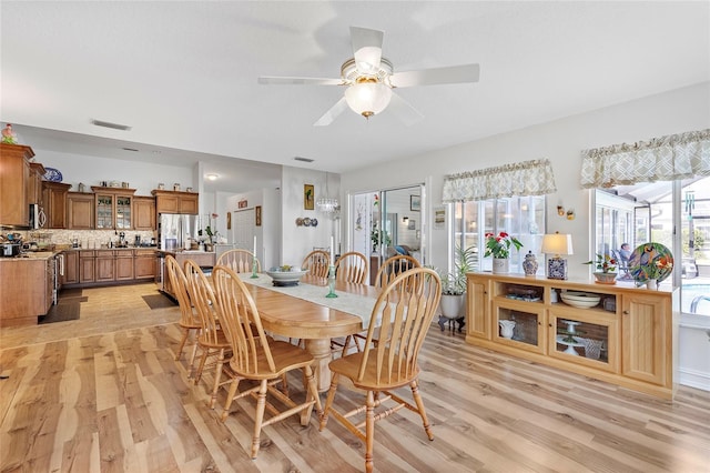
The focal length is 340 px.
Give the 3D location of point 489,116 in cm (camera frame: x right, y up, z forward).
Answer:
(137, 122, 341)

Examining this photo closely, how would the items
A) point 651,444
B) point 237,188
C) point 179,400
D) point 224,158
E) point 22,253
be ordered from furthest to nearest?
point 237,188 → point 224,158 → point 22,253 → point 179,400 → point 651,444

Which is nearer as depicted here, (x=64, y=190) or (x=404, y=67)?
(x=404, y=67)

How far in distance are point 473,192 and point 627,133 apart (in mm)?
1579

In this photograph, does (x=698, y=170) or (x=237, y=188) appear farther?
(x=237, y=188)

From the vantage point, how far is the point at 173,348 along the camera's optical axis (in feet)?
11.2

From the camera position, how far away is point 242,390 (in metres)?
2.55

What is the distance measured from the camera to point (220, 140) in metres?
4.34

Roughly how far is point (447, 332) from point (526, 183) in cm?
194

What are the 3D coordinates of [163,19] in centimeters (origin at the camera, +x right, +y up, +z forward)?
(-110, 124, 193)

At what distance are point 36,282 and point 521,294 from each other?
582 cm

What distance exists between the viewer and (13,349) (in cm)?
338

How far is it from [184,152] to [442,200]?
4725 mm

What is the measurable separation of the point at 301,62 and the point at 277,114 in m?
1.12

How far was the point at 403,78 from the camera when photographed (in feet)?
6.44

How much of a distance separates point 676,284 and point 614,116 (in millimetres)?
1580

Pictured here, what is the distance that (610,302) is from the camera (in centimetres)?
281

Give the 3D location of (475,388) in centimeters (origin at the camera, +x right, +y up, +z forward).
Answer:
(93, -117, 259)

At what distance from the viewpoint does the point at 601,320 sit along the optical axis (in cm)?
278

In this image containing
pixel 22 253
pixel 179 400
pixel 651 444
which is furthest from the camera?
pixel 22 253

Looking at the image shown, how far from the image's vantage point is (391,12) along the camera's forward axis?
1866mm

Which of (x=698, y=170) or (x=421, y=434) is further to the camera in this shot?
(x=698, y=170)

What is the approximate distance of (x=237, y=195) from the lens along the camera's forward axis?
32.8 feet
